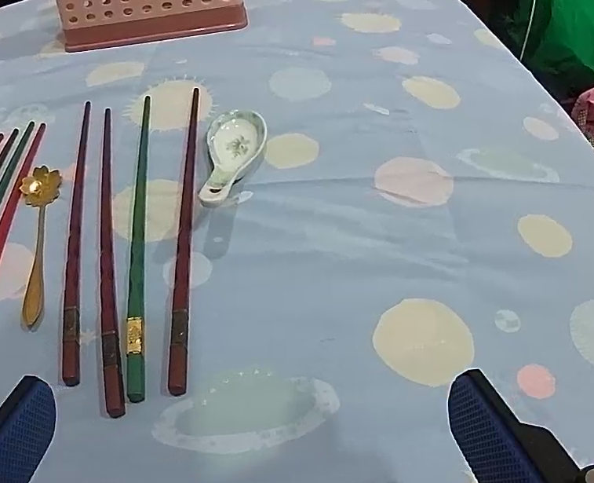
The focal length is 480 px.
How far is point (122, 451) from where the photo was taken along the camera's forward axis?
174 millimetres

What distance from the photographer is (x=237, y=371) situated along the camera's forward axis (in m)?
0.203

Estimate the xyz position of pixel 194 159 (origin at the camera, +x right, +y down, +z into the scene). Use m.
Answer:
(-0.064, -0.052, 0.299)

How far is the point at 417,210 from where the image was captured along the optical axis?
27.1 centimetres

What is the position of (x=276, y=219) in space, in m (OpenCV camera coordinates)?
(-0.011, -0.012, 0.265)

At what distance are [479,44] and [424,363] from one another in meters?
0.374

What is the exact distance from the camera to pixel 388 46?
418 millimetres

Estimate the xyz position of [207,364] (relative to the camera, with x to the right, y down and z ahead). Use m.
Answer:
(-0.038, 0.054, 0.205)

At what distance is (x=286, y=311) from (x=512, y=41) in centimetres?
96.1

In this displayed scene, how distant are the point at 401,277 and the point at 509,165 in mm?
134

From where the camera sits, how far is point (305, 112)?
334 mm

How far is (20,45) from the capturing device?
17.54 inches

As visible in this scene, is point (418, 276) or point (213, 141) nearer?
point (418, 276)

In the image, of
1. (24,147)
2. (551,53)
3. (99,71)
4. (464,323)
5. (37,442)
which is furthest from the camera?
(551,53)

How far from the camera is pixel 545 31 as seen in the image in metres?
0.853

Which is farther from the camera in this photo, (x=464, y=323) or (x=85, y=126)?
(x=85, y=126)

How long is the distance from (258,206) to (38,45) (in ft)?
1.181

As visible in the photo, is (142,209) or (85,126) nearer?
(142,209)

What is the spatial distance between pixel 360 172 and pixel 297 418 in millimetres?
157

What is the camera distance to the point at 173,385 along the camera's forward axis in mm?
192

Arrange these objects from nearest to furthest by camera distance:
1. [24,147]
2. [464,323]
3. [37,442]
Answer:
[37,442]
[464,323]
[24,147]

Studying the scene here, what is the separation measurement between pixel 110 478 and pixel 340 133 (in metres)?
0.247

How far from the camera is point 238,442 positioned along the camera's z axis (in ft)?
0.593
